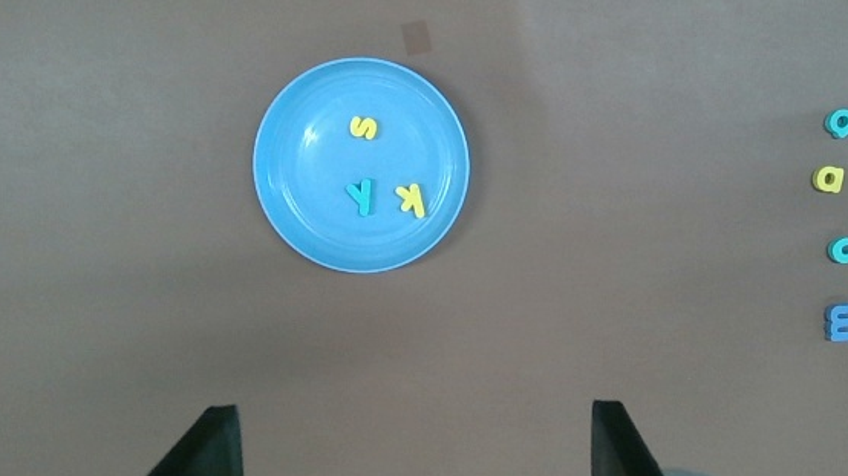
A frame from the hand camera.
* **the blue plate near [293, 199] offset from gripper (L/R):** 5.7 inches to the left
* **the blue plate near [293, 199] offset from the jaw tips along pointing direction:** 15.8 inches
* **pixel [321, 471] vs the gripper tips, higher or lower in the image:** Lower
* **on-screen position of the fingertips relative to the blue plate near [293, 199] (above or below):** Below
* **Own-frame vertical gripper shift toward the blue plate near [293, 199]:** Up
